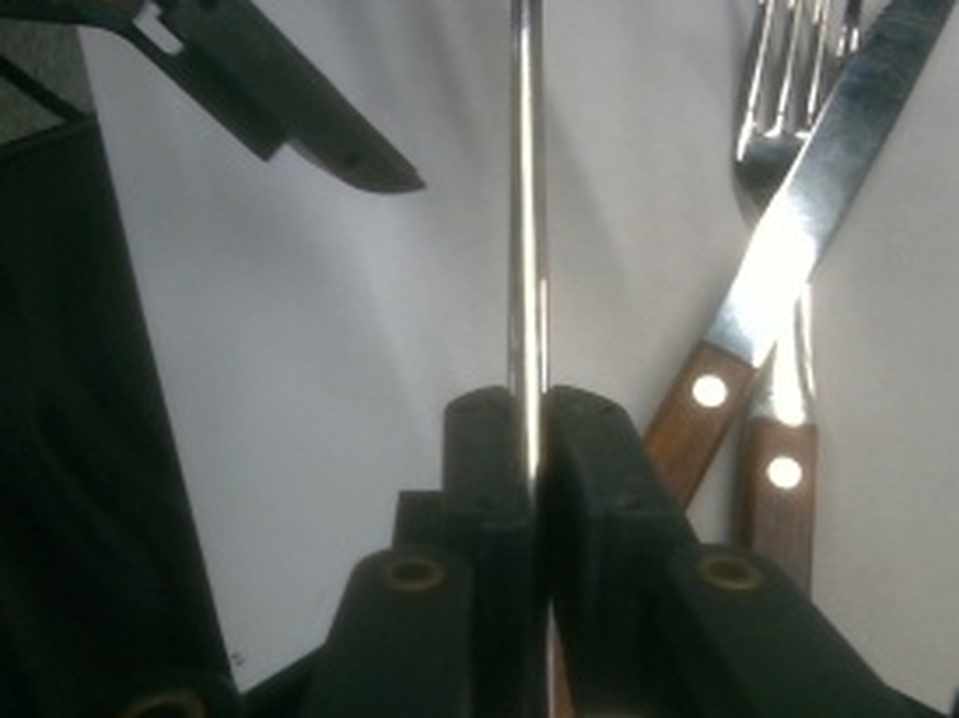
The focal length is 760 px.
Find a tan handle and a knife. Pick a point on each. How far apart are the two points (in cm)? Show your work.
Tan handle: at (694, 418), depth ≈ 14.8 cm
Knife: at (803, 211), depth ≈ 15.6 cm
Difference across the image ≈ 4.9 cm
Depth difference = 15.6 - 14.8 = 0.8 cm
Straight-line distance = √(difference across the image² + depth difference²) = √(4.9² + 0.8²) = 5.0 cm
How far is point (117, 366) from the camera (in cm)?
24.2
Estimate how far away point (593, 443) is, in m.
0.09
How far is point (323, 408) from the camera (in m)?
0.17
